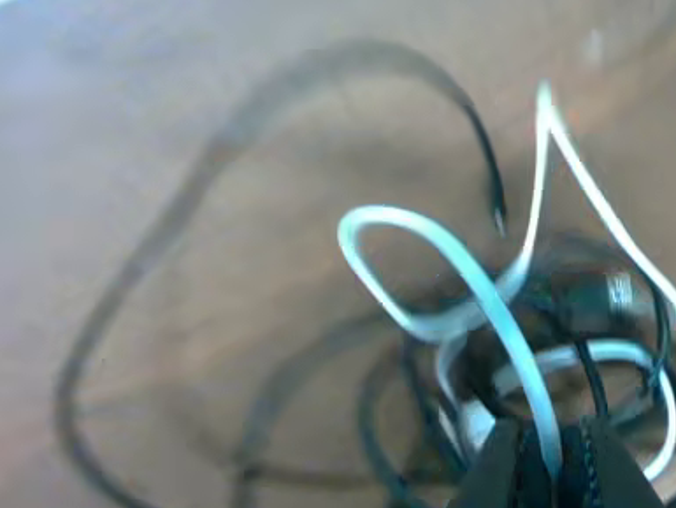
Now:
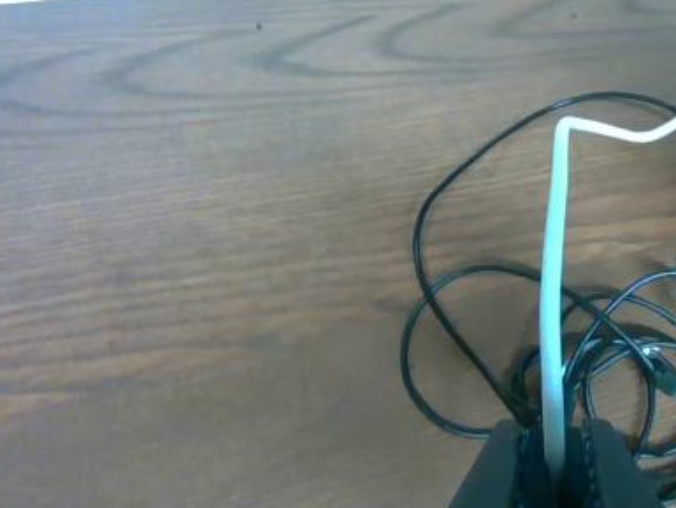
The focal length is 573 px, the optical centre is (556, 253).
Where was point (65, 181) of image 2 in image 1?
out of view
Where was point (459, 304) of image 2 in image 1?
[198, 373]
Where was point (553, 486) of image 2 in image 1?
on the gripper
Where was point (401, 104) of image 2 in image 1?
[99, 120]
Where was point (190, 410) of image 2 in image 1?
out of view
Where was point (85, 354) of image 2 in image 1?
out of view
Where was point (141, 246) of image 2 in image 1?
out of view
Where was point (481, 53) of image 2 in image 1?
[204, 17]
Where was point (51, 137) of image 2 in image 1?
out of view
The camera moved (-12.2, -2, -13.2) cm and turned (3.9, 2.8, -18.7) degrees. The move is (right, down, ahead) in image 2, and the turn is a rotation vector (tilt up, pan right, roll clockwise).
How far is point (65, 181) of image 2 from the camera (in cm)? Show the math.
Match in image 1: out of view, so can't triangulate
Depth by eye ≈ 38.0 cm
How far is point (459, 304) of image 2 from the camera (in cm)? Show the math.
Match in image 1: (198, 373)
Lens distortion: small
With the camera's turn undone = (198, 373) rotated by (-3.9, -2.8, 18.7) degrees = (127, 286)
Shift in x = 127 − 459 = -332 px
Pixels from centre = 127 − 556 = -429 px
Depth = (focal length × move right − pixels from centre × move ahead) ÷ shift = (573 × (-12.2) − (-429) × (-13.2)) ÷ (-332) = (-6990.6 − 5662.8) ÷ (-332) = -12653.4 ÷ (-332) = 38.1 cm
